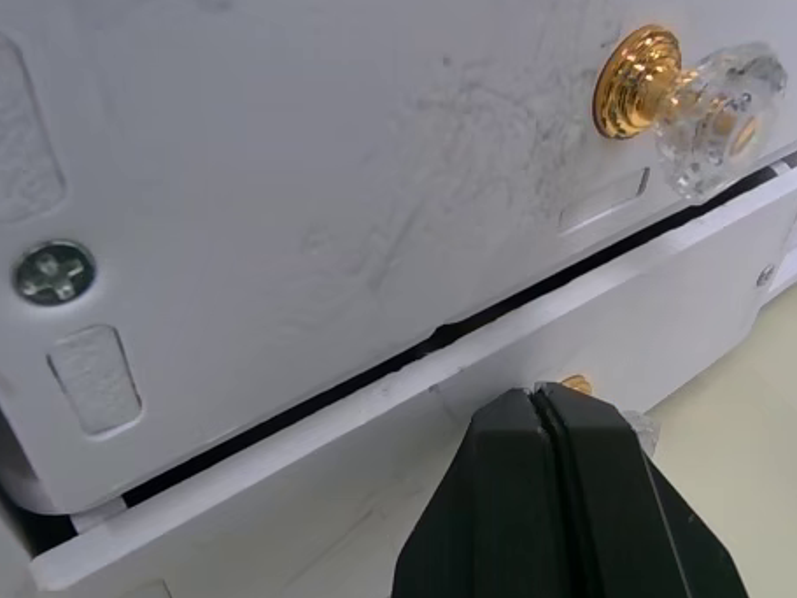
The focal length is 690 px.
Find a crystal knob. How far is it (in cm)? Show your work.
Position in the image: (710, 111)
Edges: (624, 42), (759, 148)
Span in pixels = √((759 − 624)² + (148 − 42)²) = 172 px
Real span ≈ 1.9 cm
Depth = focal length × real span / span in pixels = 690 × 1.9 / 172 = 7.6 cm
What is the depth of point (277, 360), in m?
0.070
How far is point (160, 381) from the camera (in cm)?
6.2
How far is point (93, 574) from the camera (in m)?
0.067
